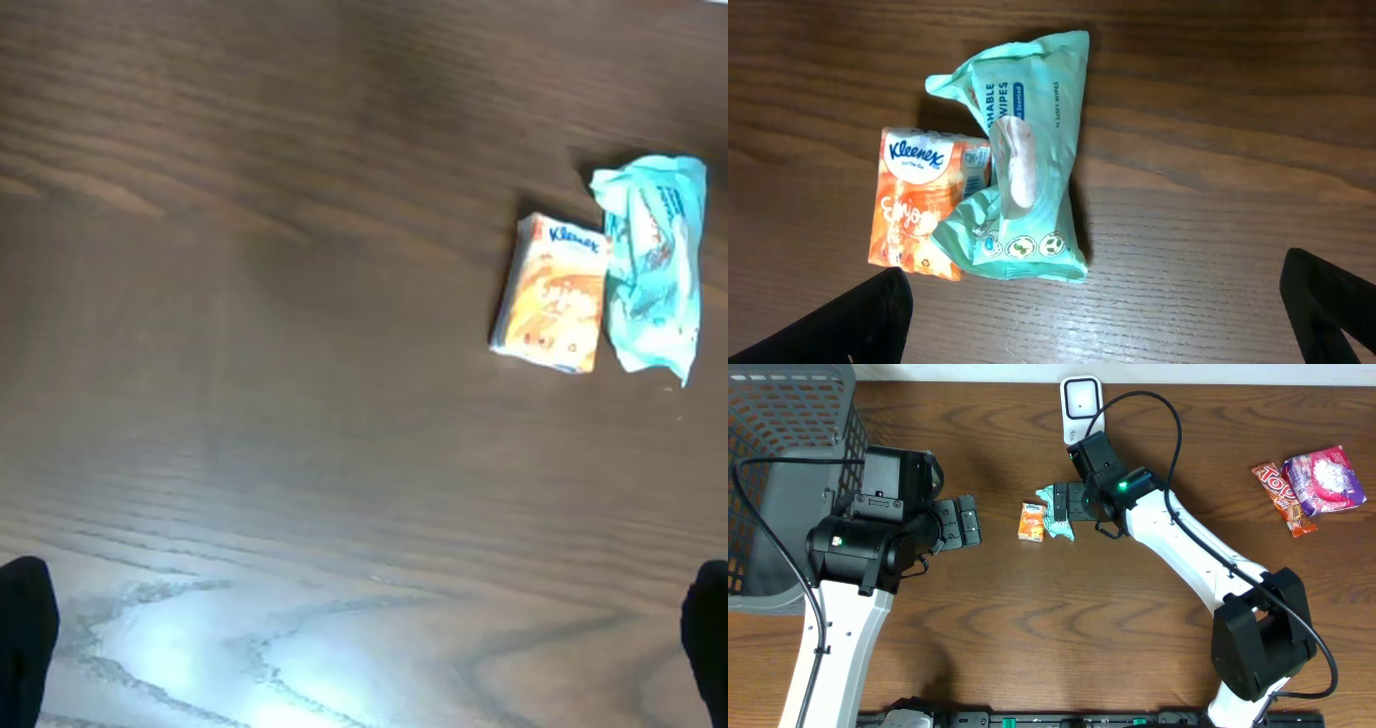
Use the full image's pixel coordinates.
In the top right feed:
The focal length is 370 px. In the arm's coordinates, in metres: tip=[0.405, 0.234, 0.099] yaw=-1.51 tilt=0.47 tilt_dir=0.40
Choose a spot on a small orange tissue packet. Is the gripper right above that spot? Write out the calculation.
Small orange tissue packet: at (919, 205)
Going straight down, the gripper lands at: (1118, 225)
Gap right in the picture ≈ -0.094 m
Gap up in the picture ≈ 0.013 m
Picture right, in the arm's axes = (cos(yaw), sin(yaw)) = (cos(-1.51), sin(-1.51)) = (0.061, -0.998)
Picture up, in the arm's axes = (-sin(yaw), cos(yaw)) = (0.998, 0.061)
Move = gap right × picture right + gap up × picture up = -0.094 × (0.061, -0.998) + 0.013 × (0.998, 0.061) = (0.007, 0.095) m
Goal = tip + move = (0.405, 0.234) + (0.007, 0.095) = (0.412, 0.329) m
Distance to move = √(0.007² + 0.095²) = 0.095 m
Lined up (within 0.02 m)? 0.095 ≥ 0.02, so no
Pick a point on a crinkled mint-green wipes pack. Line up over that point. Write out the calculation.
Crinkled mint-green wipes pack: at (1023, 160)
Going straight down, the gripper lands at: (1118, 225)
Gap right in the picture ≈ -0.039 m
Gap up in the picture ≈ 0.034 m
Picture right, in the arm's axes = (cos(yaw), sin(yaw)) = (cos(-1.51), sin(-1.51)) = (0.061, -0.998)
Picture up, in the arm's axes = (-sin(yaw), cos(yaw)) = (0.998, 0.061)
Move = gap right × picture right + gap up × picture up = -0.039 × (0.061, -0.998) + 0.034 × (0.998, 0.061) = (0.032, 0.041) m
Goal = tip + move = (0.405, 0.234) + (0.032, 0.041) = (0.437, 0.275) m
Distance to move = √(0.032² + 0.041²) = 0.052 m
Already lined up (within 0.02 m)? 0.052 ≥ 0.02, so no
